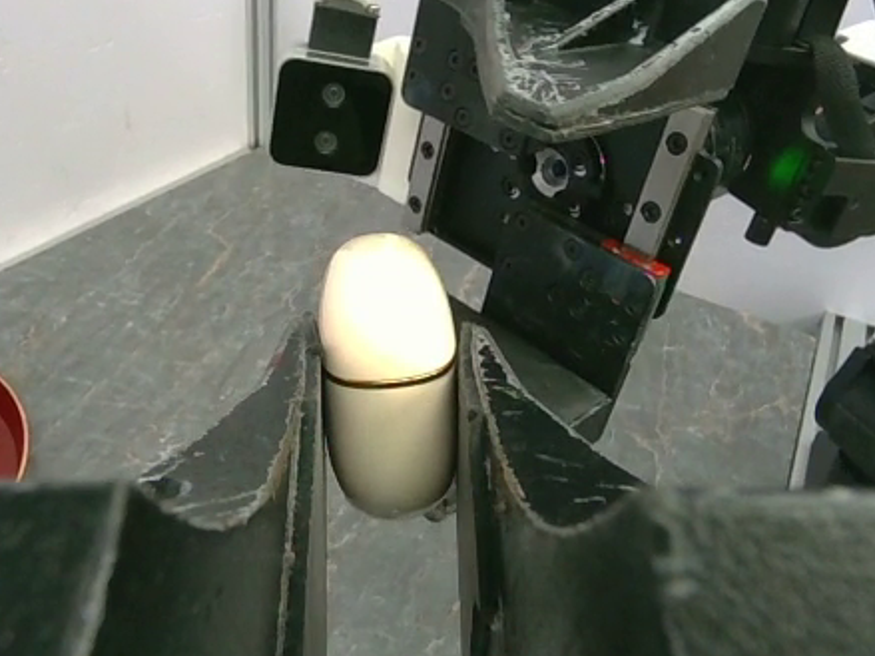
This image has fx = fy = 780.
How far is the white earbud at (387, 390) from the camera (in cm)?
13.2
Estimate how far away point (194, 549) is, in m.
0.045
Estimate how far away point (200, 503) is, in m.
0.072
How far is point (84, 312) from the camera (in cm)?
70.4
